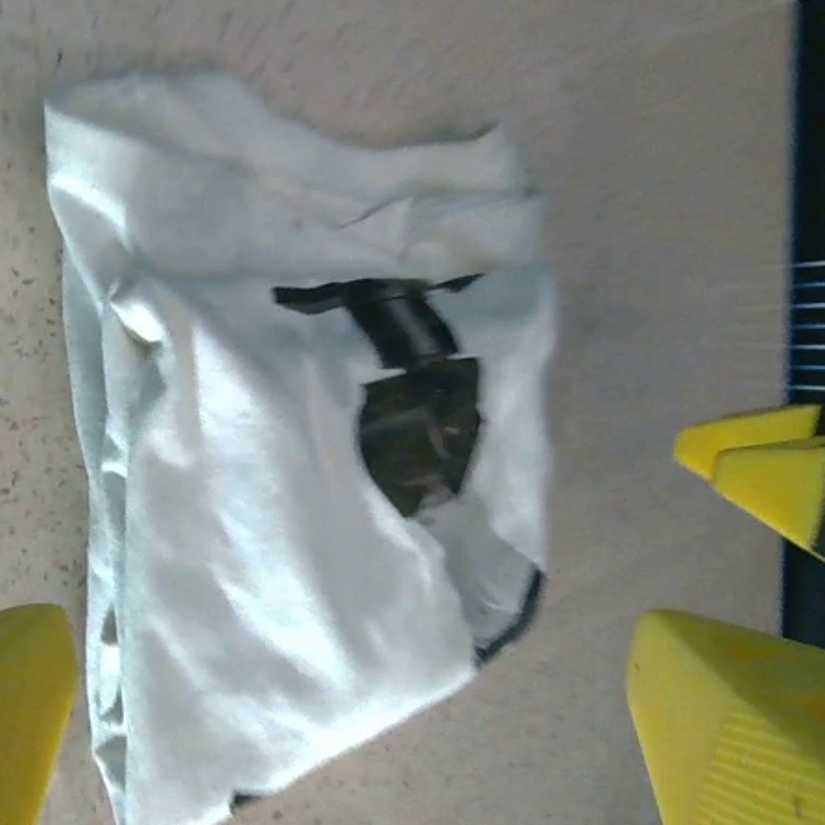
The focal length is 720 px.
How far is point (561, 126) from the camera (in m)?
0.397
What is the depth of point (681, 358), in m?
0.499
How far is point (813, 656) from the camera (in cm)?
7.6
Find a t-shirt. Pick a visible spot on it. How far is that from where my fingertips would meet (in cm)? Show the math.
Where the fingertips would meet: pixel (349, 644), depth ~ 9.3 cm
T-shirt: pixel (286, 530), depth ~ 23.2 cm
Forward = object depth - fingertip depth = 23.2 - 9.3 = 13.9 cm
Right of the fingertips ~ -1.8 cm
Down from the fingertips ~ 1.4 cm
Straight-line distance = sqrt(forward**2 + right**2 + down**2) = sqrt(13.9**2 + (-1.8)**2 + 1.4**2) = 14.1 cm
